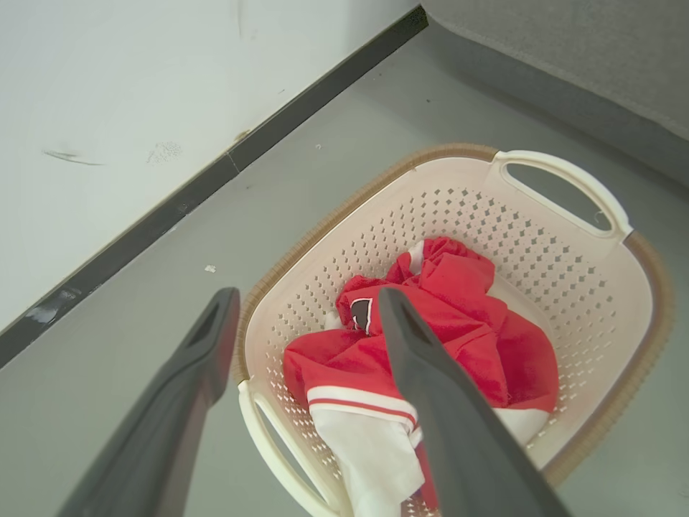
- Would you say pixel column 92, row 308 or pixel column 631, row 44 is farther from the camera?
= pixel column 92, row 308
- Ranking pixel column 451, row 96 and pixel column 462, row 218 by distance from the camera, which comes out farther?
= pixel column 451, row 96
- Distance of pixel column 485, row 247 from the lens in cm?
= 37.3
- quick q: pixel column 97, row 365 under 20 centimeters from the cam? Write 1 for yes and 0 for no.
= 0
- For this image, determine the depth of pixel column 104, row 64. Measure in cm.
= 31.5
